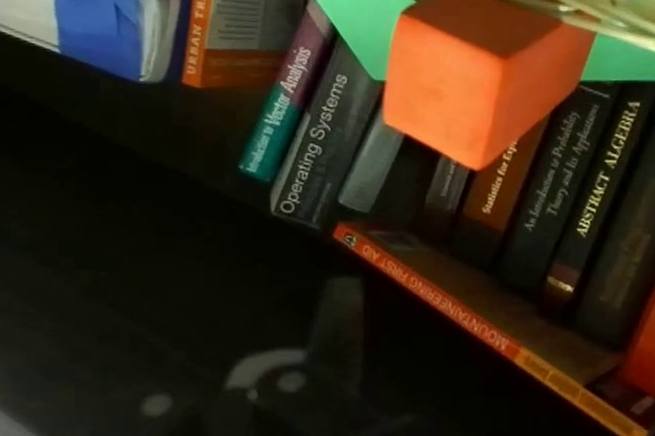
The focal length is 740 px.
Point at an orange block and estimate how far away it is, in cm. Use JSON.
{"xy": [488, 57], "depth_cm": 19.5}
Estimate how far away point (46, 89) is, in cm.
82.8
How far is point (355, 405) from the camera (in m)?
0.110
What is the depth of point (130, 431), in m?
0.100
